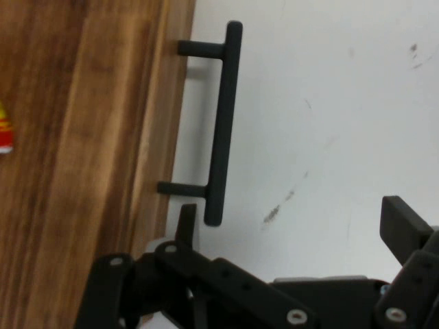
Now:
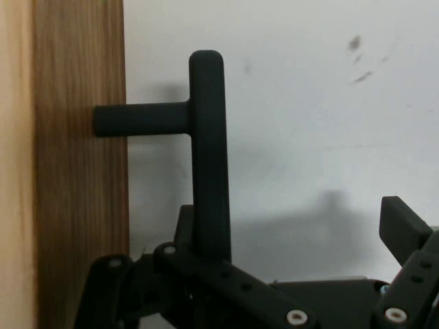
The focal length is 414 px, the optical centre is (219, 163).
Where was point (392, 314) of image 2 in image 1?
on the gripper
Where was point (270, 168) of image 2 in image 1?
[366, 108]
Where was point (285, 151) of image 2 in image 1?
[375, 100]
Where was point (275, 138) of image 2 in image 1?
[370, 93]
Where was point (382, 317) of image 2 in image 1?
on the gripper
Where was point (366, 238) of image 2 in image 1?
[417, 151]
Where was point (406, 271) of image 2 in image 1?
on the gripper
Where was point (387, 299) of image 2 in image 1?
on the gripper
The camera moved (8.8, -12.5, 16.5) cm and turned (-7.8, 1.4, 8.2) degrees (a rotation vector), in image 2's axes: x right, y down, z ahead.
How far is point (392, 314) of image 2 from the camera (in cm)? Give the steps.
In image 1: it moves with the camera, so can't triangulate
Depth: about 9.5 cm
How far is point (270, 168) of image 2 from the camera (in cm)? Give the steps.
In image 1: (366, 108)
Lens distortion: small
Without the rotation = (366, 108) rotated by (7.8, -1.4, -8.2) degrees = (346, 30)
Parallax in y = 30 - 168 = -138 px
Pixels from centre = 30 - 163 = -133 px
Depth = (focal length * move down - pixels from centre * move ahead) / parallax = (414 * (-12.5) - (-133) * 16.5) / (-138) = (-5175 - (-2194.5)) / (-138) = -2980.5 / (-138) = 21.6 cm
